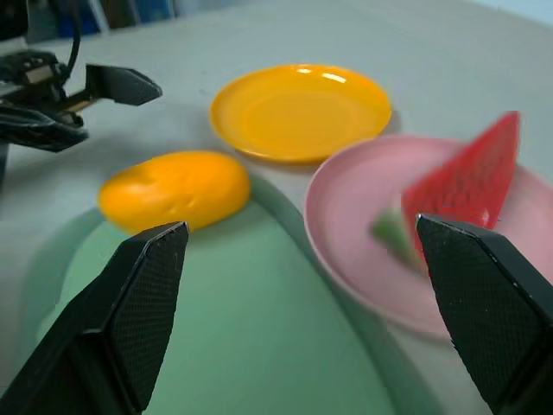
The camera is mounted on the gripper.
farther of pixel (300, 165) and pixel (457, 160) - pixel (300, 165)
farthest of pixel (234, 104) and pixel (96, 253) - pixel (234, 104)
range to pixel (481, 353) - 7.2 cm
